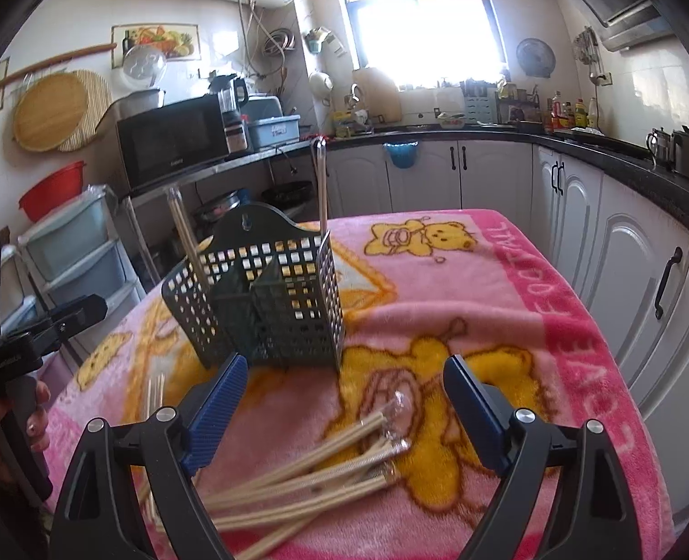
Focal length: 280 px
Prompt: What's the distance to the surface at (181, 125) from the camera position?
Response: The camera sees the surface at (181, 125) at a depth of 721 mm.

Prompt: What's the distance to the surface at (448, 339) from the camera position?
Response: The camera sees the surface at (448, 339) at a depth of 275 mm.

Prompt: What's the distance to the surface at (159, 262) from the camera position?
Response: The camera sees the surface at (159, 262) at a depth of 985 mm.

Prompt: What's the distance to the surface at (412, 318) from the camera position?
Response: The camera sees the surface at (412, 318) at a depth of 303 mm.

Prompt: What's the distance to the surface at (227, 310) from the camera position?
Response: The camera sees the surface at (227, 310) at a depth of 248 mm.

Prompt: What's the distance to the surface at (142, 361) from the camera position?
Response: The camera sees the surface at (142, 361) at a depth of 319 mm.

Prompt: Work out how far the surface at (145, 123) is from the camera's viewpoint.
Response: The distance between the camera and the surface at (145, 123) comes out to 624 mm.

